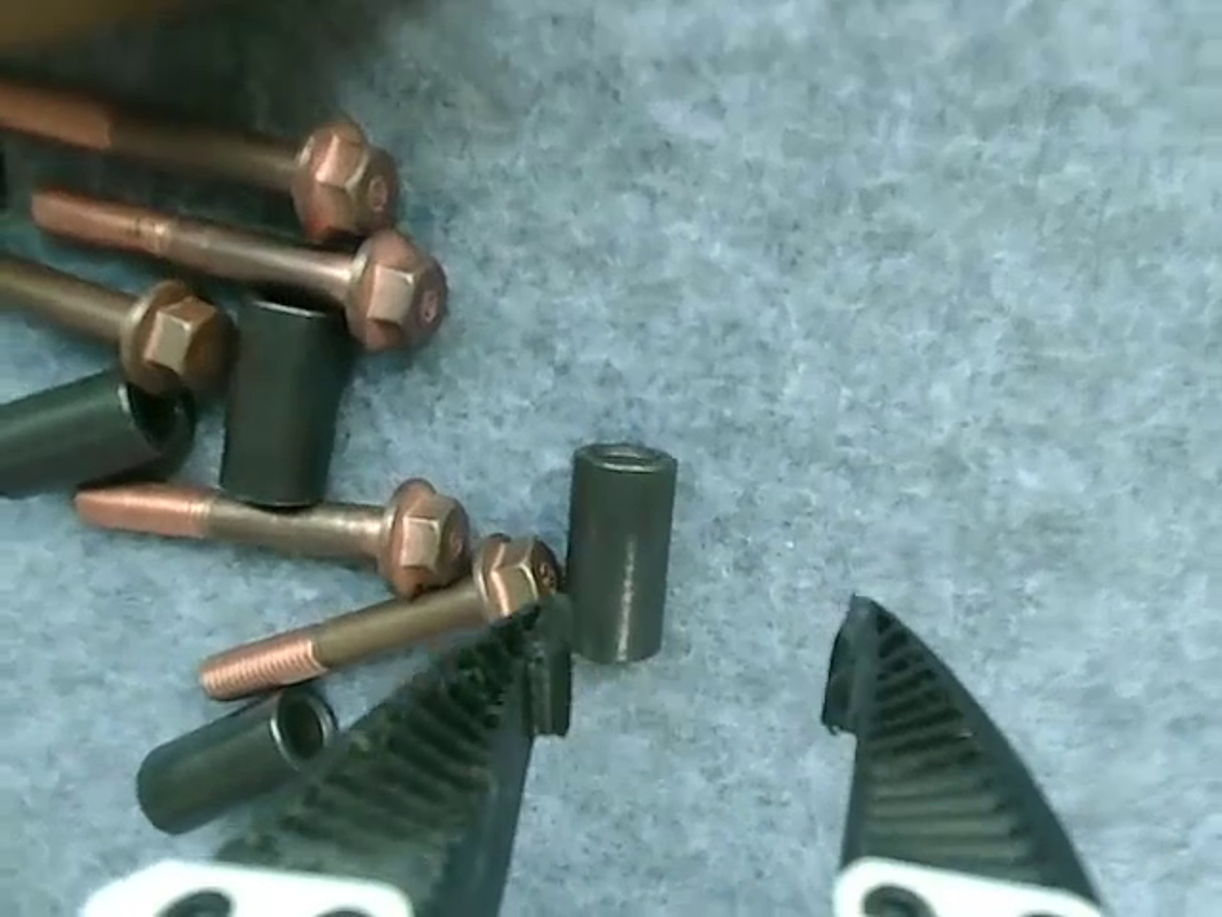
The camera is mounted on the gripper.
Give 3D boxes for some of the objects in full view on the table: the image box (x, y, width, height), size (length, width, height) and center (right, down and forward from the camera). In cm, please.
1. copper flange bolt: [31, 189, 418, 163]; [7.6, 1.8, 1.6]; [-6.5, -3.3, 14.8] cm
2. black metal sleeve: [220, 296, 135, 212]; [3.5, 1.7, 1.6]; [-5.4, -1.0, 15.1] cm
3. copper flange bolt: [74, 480, 396, 116]; [7.4, 1.8, 1.6]; [-6.2, 1.3, 15.7] cm

